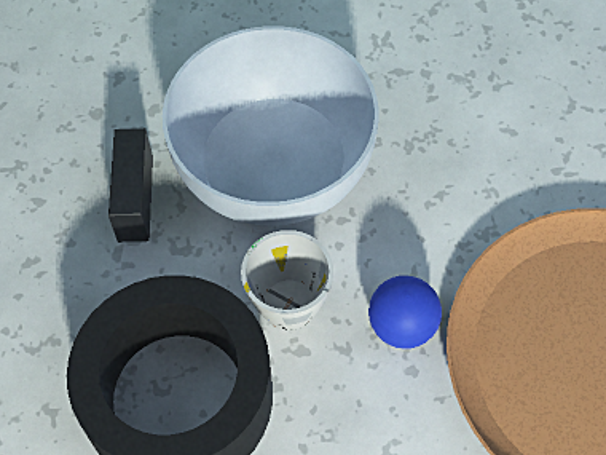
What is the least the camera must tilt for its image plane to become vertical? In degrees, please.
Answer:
62
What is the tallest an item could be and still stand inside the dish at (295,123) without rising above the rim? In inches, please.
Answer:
2.0
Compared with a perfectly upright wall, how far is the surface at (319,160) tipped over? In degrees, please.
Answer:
90
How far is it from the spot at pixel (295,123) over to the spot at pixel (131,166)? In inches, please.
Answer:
4.6
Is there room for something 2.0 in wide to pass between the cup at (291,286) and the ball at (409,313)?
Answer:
no
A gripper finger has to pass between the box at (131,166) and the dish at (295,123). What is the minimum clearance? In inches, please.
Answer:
0.6
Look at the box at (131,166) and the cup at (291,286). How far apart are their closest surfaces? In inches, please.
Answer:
2.9
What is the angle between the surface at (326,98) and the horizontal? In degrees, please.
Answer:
55
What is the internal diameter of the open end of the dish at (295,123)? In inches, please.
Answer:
5.0
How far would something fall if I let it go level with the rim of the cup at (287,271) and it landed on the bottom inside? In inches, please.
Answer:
1.7
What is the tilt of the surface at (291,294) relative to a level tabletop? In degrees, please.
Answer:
0
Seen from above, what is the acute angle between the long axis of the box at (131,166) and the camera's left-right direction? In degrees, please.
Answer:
88
